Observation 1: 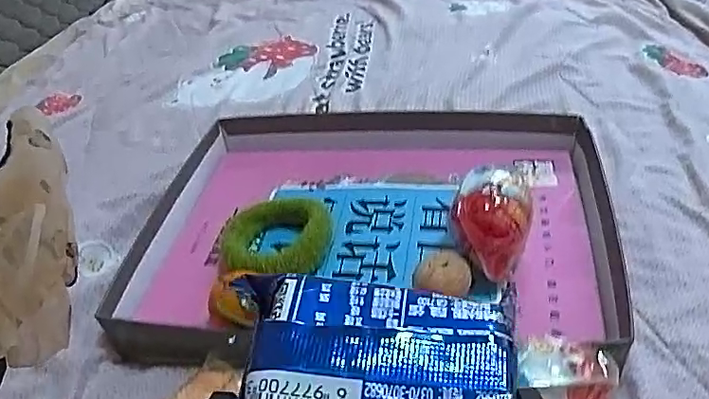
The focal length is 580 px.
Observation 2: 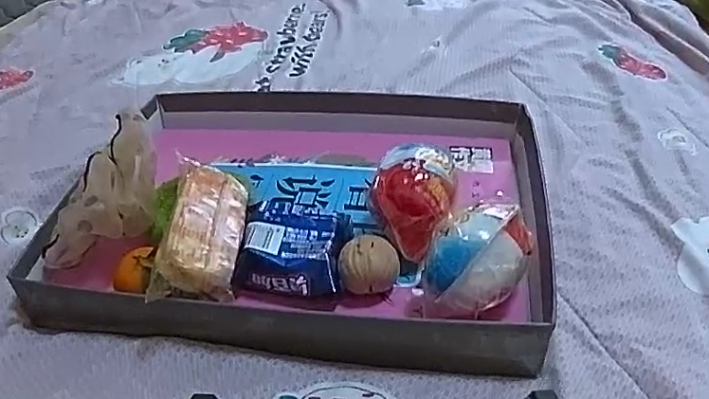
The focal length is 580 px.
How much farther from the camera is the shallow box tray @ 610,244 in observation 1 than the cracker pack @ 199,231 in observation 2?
0.046m
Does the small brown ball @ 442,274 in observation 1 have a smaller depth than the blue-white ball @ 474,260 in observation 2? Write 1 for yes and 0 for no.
0
